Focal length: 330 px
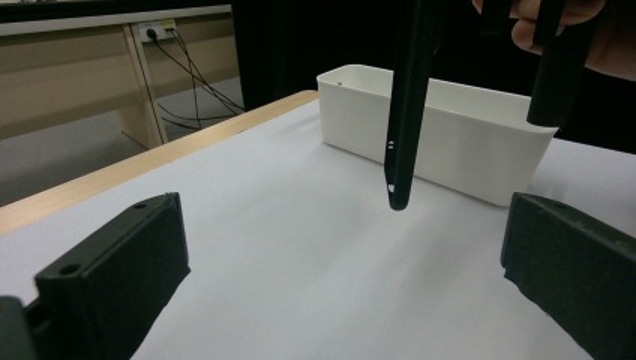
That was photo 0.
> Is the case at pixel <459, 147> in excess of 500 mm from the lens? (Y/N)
N
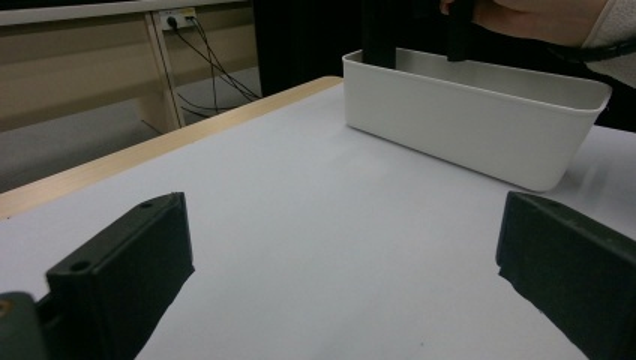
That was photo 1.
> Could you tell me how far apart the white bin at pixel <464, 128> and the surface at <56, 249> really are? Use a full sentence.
The actual distance between the white bin at pixel <464, 128> and the surface at <56, 249> is close to 402 mm.
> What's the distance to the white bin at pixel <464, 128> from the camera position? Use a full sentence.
The scene depth at the white bin at pixel <464, 128> is 347 mm.
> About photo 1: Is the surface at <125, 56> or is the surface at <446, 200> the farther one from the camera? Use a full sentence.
Between the surface at <125, 56> and the surface at <446, 200>, the more distant from the lens is the surface at <125, 56>.
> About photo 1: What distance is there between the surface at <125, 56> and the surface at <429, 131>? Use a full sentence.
Measured point to point, the surface at <125, 56> and the surface at <429, 131> are 1508 mm apart.
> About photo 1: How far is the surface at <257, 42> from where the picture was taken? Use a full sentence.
The camera sees the surface at <257, 42> at a depth of 1451 mm.
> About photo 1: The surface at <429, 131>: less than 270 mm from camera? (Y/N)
N
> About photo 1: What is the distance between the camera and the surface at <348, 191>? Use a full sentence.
The camera is separated from the surface at <348, 191> by 342 mm.
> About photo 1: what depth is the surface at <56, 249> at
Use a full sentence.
The distance between the lens and the surface at <56, 249> is 272 mm.
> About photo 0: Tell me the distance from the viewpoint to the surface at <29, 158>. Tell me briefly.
The scene depth at the surface at <29, 158> is 1756 mm.
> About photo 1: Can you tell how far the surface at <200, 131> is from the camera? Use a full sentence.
The camera sees the surface at <200, 131> at a depth of 497 mm.
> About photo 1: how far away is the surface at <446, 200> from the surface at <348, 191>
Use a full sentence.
The Euclidean distance from the surface at <348, 191> to the surface at <446, 200> measures 99 mm.
